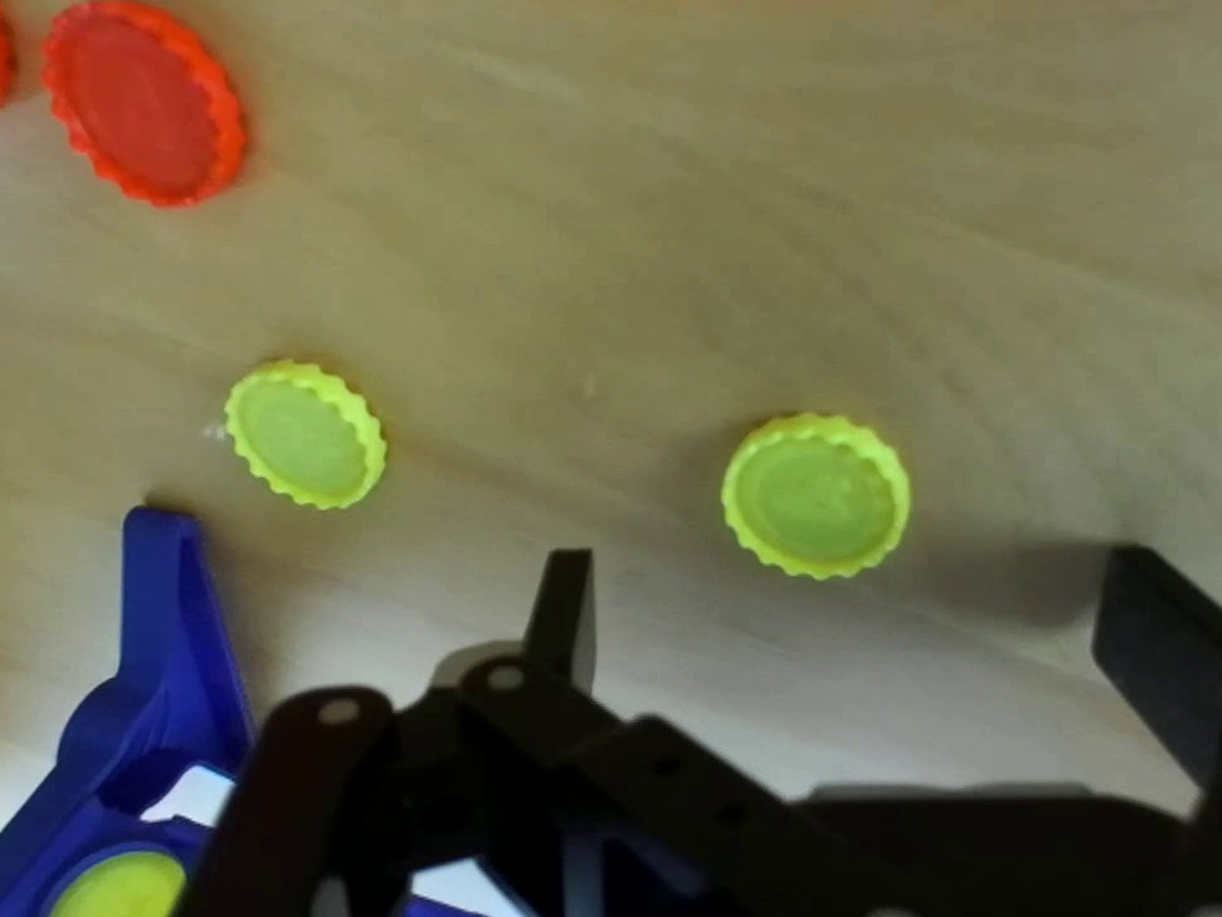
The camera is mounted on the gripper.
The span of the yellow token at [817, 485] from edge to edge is 1.3 inches.
